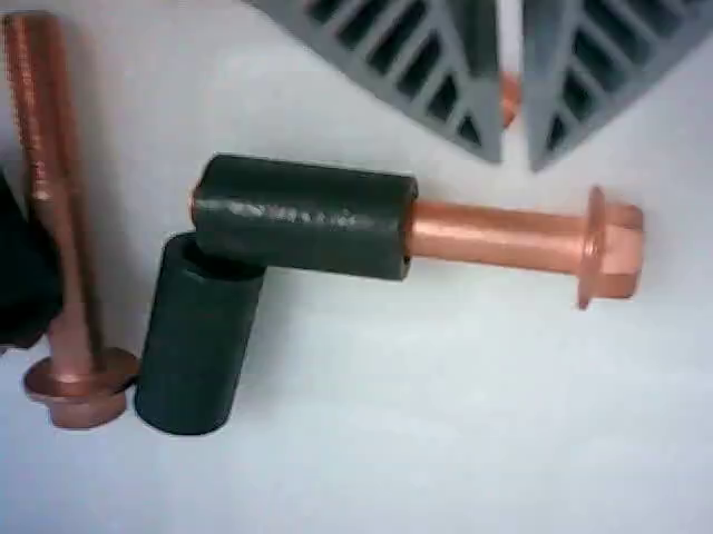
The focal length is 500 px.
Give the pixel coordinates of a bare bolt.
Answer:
(56, 213)

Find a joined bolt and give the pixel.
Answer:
[525, 236]

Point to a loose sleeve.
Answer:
(201, 333)

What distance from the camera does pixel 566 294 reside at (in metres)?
0.226
